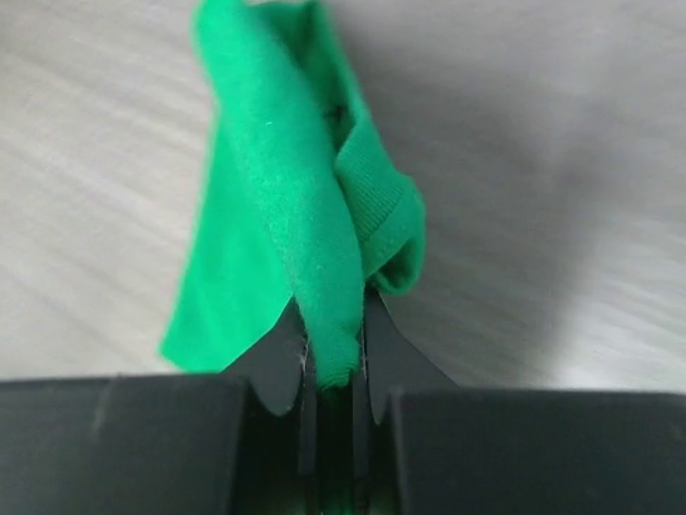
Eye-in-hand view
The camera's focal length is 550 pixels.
If you measured straight from the spot at pixel (335,193) to the spot at pixel (668,7) with a ruler, what would you get in millimetres? No need to be exact.
174

Give the 3D distance separating the spot at pixel (592,415) and the spot at pixel (641,491). [millimetres] No need to be exact.
5

between the spot at pixel (672,370) and the spot at pixel (592,415) which is further from camera
spot at pixel (672,370)

Length of the straight line joining the spot at pixel (672,370) and the spot at pixel (111,176) in millimetres? No need to be exact.
321

Need depth of the spot at pixel (436,320) from the camera. [millimetres] No need to be exact.
268

